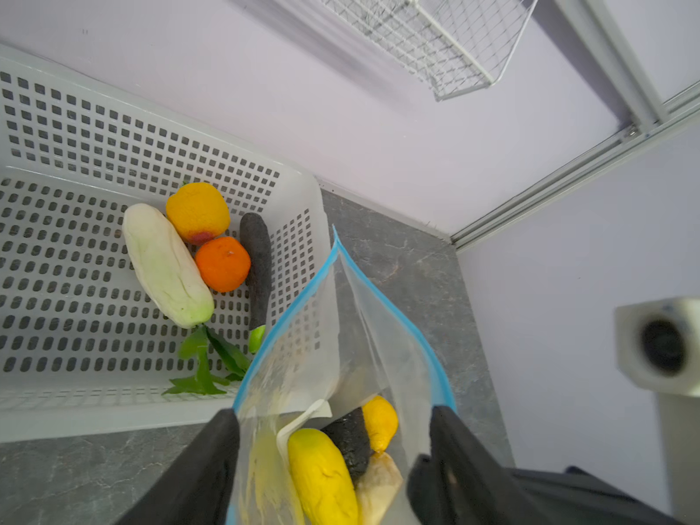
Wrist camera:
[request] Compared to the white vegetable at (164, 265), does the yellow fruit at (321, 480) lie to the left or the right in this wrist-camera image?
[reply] Right
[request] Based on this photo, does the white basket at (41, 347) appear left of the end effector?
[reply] Yes
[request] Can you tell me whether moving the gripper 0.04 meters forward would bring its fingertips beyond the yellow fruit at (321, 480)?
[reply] No
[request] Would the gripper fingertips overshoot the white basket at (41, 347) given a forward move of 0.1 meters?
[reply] No
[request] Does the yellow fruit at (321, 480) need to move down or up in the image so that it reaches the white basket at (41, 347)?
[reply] Up
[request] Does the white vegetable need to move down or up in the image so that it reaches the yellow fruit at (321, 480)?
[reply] Down
